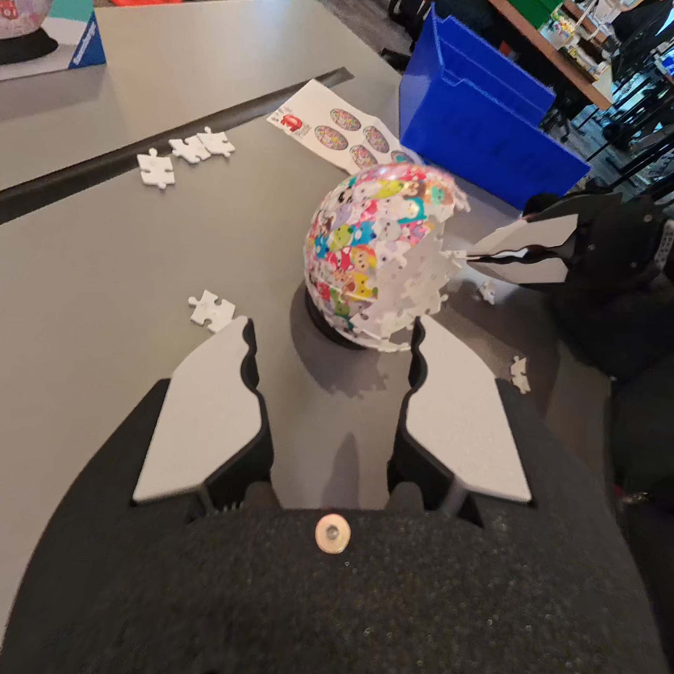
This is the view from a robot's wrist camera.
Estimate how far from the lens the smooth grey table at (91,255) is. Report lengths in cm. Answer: Roughly 19.9cm
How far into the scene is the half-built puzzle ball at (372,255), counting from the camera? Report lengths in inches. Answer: Roughly 6.0in
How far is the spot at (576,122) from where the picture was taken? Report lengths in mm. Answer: Roughly 3640mm
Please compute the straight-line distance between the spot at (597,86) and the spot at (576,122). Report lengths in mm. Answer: Roughly 3679mm
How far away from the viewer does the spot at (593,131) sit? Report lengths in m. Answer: Roughly 3.805m
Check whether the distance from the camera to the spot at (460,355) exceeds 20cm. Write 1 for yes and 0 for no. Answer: 0
